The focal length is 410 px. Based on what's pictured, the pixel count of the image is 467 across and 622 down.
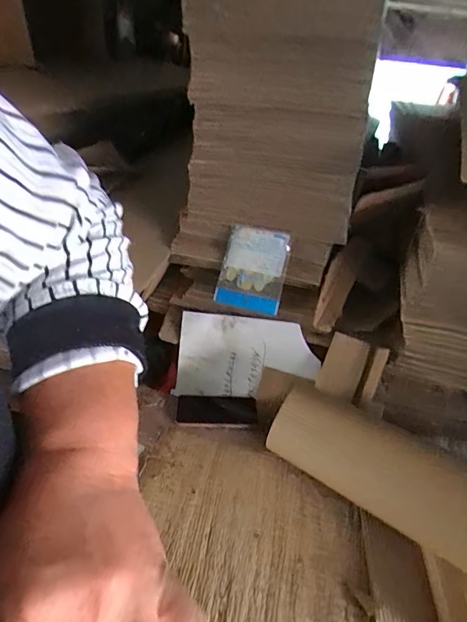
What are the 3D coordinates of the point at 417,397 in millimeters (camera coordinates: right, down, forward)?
(381, 180, 856)

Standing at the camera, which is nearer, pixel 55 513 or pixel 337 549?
pixel 55 513

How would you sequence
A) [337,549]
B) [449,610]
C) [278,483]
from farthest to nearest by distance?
[278,483]
[337,549]
[449,610]

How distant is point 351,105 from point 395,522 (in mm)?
669

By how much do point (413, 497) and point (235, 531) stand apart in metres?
0.285

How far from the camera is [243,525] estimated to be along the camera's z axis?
672 millimetres

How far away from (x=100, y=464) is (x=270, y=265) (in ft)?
2.208

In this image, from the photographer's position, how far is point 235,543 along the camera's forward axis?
0.650 metres

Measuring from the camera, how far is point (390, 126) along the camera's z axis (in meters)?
1.681

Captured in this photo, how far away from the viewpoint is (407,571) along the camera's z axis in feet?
1.986

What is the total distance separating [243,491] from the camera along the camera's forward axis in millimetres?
716

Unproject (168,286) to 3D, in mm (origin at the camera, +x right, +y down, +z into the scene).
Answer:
(-161, -60, 1022)

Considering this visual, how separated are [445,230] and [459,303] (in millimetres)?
152

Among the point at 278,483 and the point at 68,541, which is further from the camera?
the point at 278,483

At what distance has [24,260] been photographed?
0.248 metres

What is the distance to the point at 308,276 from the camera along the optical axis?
0.875 metres

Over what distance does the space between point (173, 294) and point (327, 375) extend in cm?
40.8

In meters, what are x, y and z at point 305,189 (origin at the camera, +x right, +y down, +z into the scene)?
(0.144, -0.243, 0.826)

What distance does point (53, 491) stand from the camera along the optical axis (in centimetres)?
20.6

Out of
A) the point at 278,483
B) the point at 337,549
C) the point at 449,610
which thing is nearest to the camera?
the point at 449,610

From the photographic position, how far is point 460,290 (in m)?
0.753

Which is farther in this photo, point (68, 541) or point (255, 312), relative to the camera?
point (255, 312)

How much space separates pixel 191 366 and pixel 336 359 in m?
0.328
